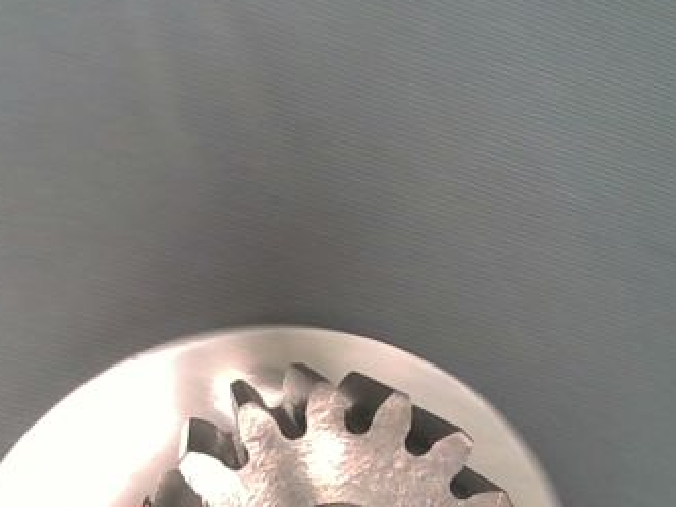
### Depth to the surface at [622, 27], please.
195 millimetres, roughly.

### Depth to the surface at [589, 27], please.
192 millimetres, roughly.

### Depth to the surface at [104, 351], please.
160 millimetres, roughly.

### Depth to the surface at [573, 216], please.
191 millimetres, roughly.

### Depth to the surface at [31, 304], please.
156 millimetres, roughly.

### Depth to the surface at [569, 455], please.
190 millimetres, roughly.

